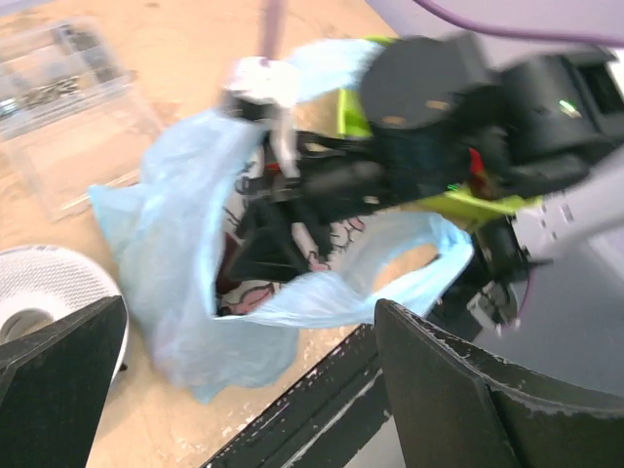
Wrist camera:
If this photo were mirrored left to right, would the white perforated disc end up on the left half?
No
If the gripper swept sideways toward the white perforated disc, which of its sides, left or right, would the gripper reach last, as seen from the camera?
Left
